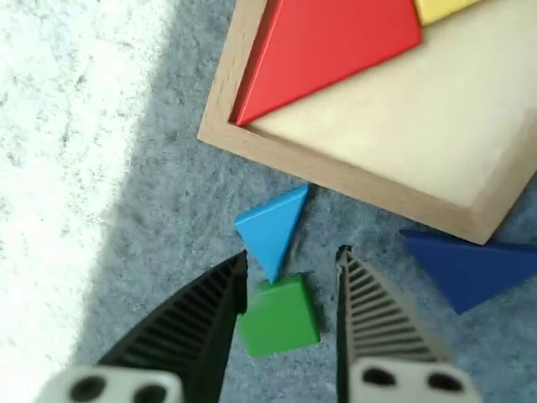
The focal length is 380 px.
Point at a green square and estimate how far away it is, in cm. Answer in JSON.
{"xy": [278, 316], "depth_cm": 17.0}
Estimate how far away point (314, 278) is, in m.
0.17
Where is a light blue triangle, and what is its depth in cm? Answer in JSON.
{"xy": [273, 227], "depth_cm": 15.5}
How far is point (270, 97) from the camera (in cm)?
13.3
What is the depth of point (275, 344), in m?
0.18
